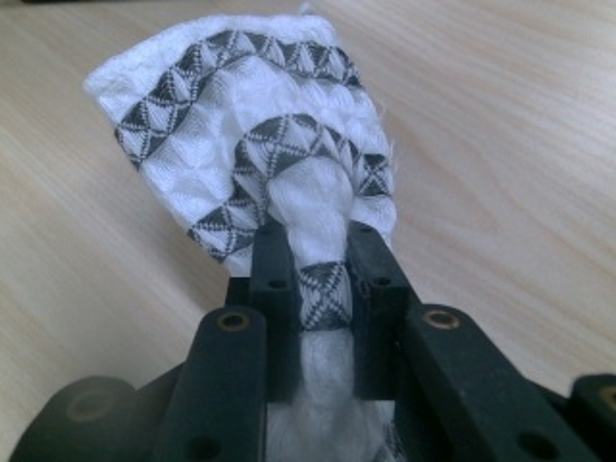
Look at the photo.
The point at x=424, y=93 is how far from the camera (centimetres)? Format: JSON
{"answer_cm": 18.8}
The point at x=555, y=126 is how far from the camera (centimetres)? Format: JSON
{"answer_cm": 18.6}
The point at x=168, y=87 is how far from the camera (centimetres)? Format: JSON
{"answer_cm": 9.2}
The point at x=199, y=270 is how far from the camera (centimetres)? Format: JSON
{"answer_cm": 14.8}
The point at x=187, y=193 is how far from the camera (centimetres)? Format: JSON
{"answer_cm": 9.4}
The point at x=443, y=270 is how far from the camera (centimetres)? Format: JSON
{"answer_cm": 15.6}
